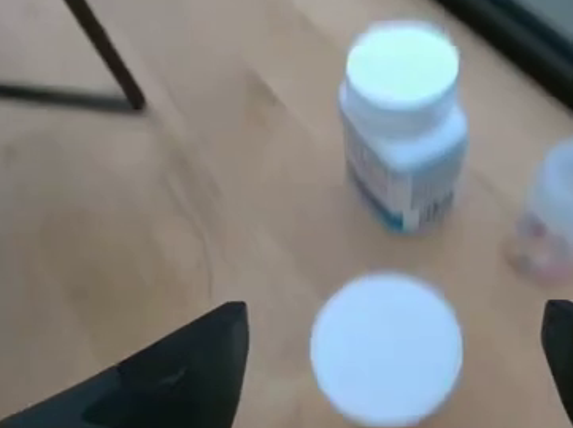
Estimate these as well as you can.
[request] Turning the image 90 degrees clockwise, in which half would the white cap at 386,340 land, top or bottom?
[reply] bottom
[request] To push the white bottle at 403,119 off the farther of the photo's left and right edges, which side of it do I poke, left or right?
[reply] right
